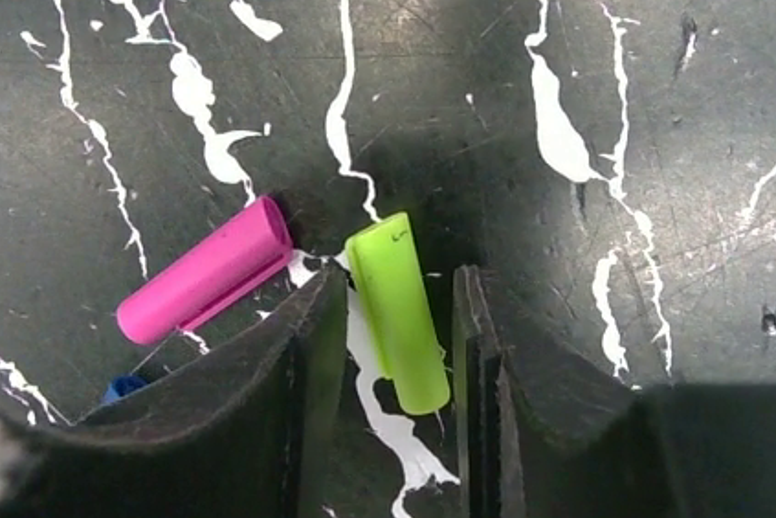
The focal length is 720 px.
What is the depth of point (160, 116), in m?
0.149
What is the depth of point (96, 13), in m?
0.145
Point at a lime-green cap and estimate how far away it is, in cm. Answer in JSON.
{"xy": [382, 252], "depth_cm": 14.4}
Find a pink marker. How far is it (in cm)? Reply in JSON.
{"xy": [250, 248], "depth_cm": 14.3}
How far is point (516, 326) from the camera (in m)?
0.106
